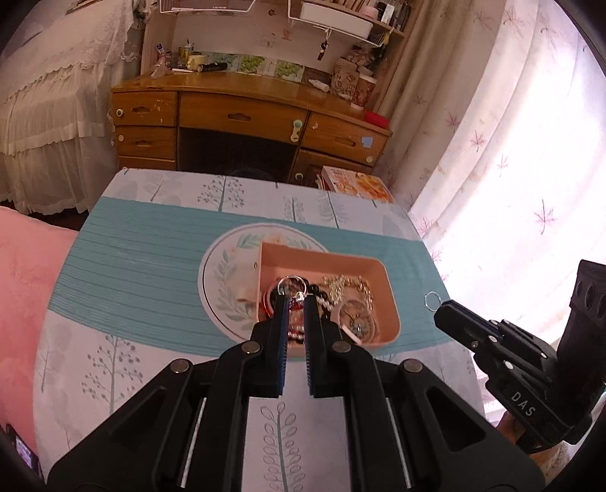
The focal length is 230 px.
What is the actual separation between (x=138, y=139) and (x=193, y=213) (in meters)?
0.758

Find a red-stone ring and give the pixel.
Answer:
(291,285)

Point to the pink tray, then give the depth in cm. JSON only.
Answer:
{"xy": [390, 303], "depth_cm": 27.8}

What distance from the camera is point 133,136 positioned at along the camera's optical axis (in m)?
0.743

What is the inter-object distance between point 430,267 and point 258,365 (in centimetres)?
43.6

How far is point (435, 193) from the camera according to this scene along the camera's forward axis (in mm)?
625

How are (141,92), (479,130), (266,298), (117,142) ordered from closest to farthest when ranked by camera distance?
(266,298)
(479,130)
(141,92)
(117,142)

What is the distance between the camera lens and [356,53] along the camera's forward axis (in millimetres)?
924

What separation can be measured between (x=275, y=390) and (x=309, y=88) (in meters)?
1.257

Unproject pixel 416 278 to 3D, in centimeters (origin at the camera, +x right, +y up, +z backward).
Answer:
(21.6, -7.3, -37.9)

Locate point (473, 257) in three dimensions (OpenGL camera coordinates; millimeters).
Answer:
(416, -46, -436)

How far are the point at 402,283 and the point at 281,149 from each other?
0.706 meters

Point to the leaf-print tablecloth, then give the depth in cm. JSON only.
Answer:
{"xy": [144, 250], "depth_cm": 27.6}

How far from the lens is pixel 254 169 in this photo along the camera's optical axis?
93.4 centimetres

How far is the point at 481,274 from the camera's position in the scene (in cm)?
40.7

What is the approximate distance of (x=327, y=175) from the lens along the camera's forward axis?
2.405ft

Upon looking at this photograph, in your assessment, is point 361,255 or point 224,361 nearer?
point 224,361

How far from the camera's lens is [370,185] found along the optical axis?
0.766 m

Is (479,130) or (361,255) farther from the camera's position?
(479,130)

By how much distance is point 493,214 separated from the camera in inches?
15.41
